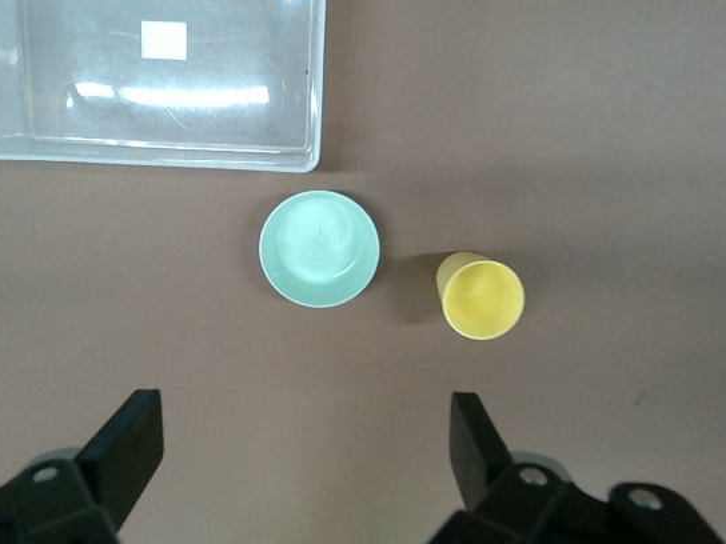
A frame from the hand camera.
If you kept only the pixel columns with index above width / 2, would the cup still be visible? yes
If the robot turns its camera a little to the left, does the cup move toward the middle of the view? no
